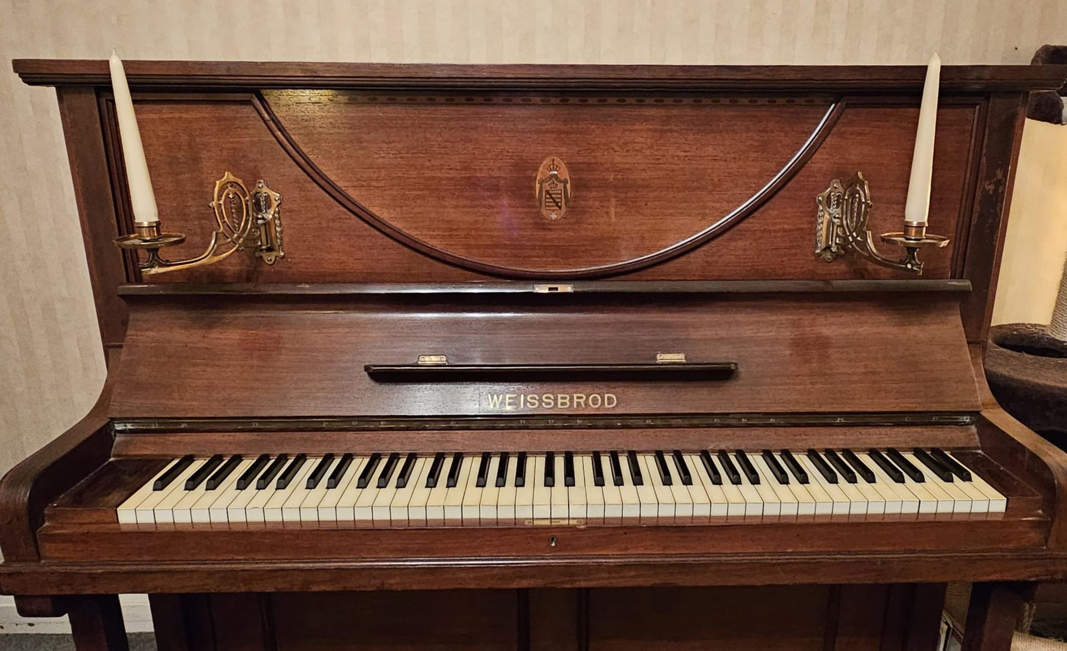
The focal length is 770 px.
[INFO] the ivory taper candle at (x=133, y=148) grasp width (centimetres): 2.6
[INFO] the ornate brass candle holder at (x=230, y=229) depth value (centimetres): 116.9
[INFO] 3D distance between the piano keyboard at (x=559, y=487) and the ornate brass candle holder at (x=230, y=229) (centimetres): 62.9
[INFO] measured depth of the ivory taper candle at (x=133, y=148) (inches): 39.7
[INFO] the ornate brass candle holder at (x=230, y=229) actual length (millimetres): 255
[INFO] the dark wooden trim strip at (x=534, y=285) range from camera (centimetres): 115.5
